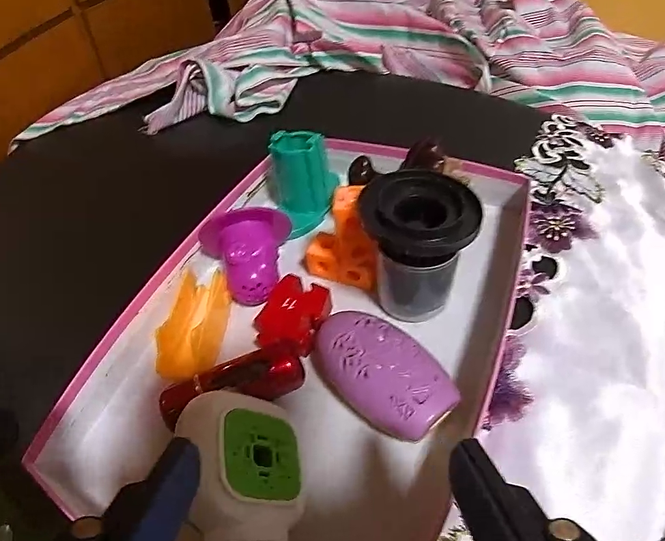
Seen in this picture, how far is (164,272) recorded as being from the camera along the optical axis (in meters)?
0.237

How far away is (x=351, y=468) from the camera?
0.563 ft

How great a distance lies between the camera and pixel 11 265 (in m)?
0.321

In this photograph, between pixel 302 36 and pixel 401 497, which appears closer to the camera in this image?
pixel 401 497

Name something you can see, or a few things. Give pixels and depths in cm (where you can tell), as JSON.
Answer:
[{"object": "pink-rimmed white tray", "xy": [108, 359], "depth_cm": 20.4}, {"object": "purple oval case", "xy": [385, 376], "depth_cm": 17.2}, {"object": "red cylinder", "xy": [238, 386]}, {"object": "black cup", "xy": [419, 236], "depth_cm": 17.9}]

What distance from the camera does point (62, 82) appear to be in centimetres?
66.5

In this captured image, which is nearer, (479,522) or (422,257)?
(479,522)

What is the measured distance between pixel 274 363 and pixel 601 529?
0.177 m

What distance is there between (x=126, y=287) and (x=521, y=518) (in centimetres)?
28.0

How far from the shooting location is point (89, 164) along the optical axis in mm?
424

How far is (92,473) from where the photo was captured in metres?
0.177

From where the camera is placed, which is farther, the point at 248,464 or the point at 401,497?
the point at 401,497

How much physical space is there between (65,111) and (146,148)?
32.1 cm

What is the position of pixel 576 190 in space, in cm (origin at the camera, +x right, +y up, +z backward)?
(19.3, 6.9, -29.1)

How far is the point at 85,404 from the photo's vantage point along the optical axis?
191 millimetres

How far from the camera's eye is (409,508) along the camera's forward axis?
0.155m

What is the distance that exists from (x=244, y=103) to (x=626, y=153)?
0.396m

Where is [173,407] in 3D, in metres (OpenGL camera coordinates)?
(-0.074, -0.062, -0.178)
